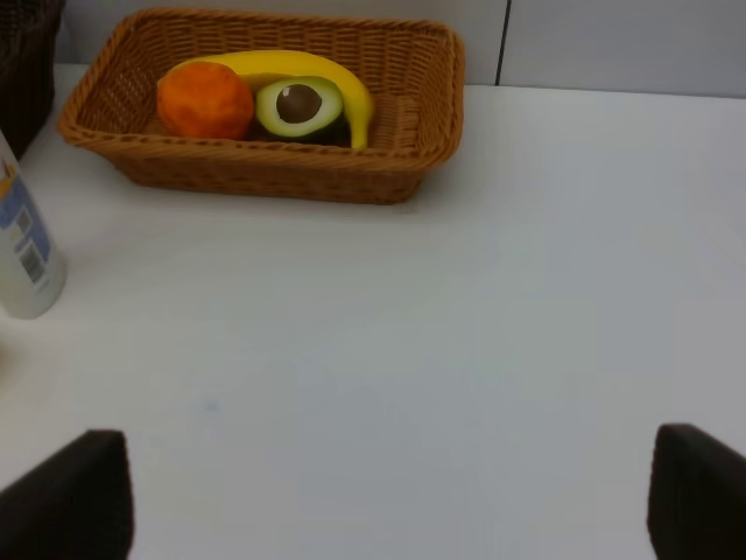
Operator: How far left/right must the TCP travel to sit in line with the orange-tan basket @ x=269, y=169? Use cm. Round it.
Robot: Roughly 8 cm left.
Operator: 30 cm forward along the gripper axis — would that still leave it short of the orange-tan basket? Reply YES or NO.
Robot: YES.
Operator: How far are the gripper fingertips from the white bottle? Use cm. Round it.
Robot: 40 cm away.
